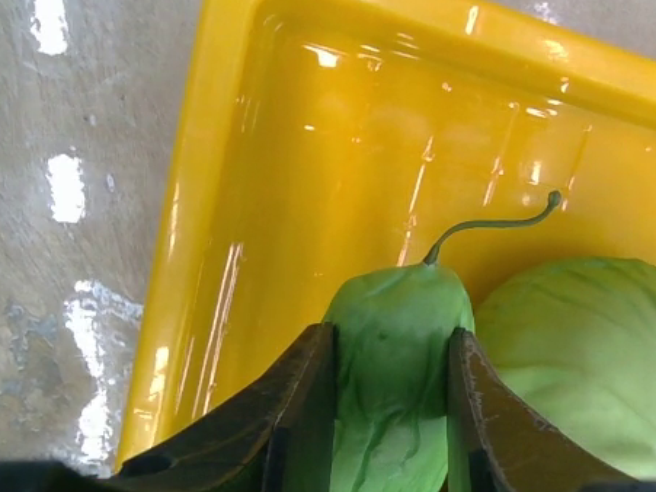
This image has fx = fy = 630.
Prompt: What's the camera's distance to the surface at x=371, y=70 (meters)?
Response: 0.212

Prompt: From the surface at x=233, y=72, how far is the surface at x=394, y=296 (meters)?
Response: 0.067

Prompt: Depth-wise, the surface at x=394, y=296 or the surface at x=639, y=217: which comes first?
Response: surface at x=394, y=296

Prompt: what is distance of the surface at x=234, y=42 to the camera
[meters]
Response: 0.154

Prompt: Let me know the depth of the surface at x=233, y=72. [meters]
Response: 0.156

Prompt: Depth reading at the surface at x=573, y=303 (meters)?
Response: 0.183

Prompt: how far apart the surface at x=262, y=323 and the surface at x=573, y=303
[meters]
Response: 0.112

